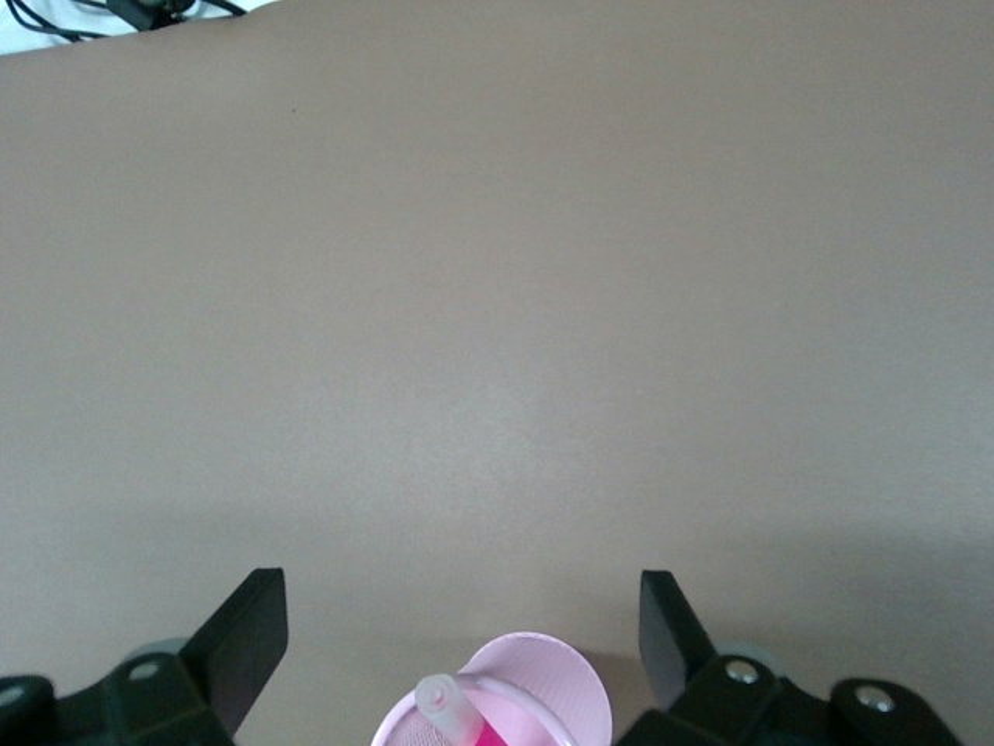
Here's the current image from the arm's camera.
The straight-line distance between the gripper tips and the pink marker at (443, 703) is 0.068 metres.
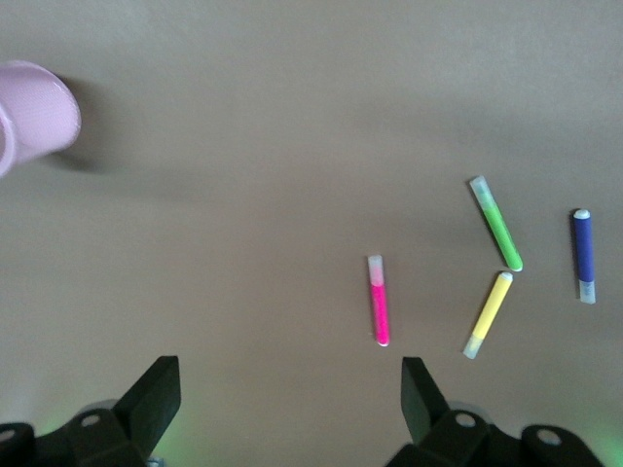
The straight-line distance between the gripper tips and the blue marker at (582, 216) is 0.404 metres.
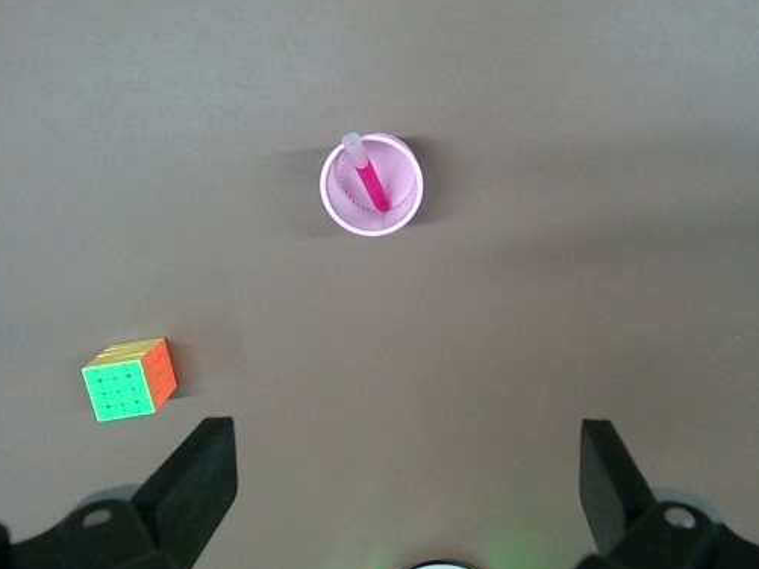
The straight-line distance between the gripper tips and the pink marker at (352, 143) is 0.368 metres.
